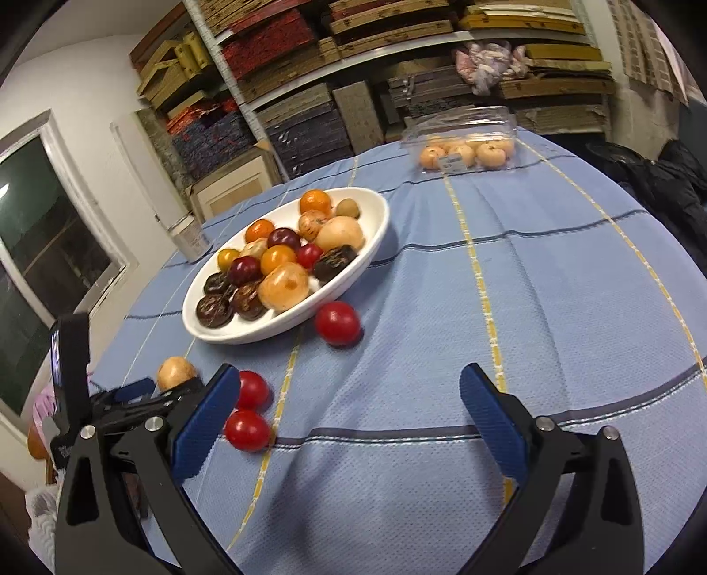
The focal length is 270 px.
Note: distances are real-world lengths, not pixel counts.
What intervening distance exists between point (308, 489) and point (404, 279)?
0.173m

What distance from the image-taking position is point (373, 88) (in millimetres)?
1078

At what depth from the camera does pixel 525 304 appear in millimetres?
160

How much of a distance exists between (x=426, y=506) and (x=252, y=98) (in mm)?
1533

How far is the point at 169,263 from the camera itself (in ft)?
1.841

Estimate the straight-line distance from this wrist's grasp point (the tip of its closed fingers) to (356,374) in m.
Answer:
0.047

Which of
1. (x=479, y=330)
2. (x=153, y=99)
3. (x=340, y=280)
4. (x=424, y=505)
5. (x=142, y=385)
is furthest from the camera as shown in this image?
(x=153, y=99)

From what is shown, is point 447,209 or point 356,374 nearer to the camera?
point 356,374

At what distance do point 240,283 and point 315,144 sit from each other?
4.016ft

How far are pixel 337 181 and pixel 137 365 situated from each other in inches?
18.55

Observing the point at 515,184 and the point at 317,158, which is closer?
the point at 515,184

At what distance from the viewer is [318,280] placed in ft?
0.761

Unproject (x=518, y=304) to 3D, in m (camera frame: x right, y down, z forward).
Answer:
(0.118, 0.010, 0.163)

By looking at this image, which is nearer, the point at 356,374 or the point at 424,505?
the point at 424,505

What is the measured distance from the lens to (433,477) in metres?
0.111

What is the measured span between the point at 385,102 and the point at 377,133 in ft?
0.872

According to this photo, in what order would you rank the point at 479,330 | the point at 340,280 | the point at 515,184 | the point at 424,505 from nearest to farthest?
the point at 424,505 → the point at 479,330 → the point at 340,280 → the point at 515,184

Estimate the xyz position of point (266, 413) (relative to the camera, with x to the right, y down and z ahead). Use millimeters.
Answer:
(-61, 90, 180)

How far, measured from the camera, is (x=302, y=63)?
911 mm

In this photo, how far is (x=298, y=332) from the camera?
0.228 meters

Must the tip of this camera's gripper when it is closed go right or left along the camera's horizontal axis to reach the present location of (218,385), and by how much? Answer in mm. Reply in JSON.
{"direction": "left", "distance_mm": 51}

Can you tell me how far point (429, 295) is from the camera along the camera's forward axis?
202mm

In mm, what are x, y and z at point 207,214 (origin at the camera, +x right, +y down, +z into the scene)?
(-854, -462, 1439)

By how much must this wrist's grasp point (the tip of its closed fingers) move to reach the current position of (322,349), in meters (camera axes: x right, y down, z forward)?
(-0.022, 0.008, 0.077)

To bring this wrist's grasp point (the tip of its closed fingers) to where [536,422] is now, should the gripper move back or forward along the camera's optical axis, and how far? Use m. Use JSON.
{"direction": "back", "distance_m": 0.067}

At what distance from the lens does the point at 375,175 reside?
17.16 inches

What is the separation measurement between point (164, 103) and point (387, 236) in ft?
5.957
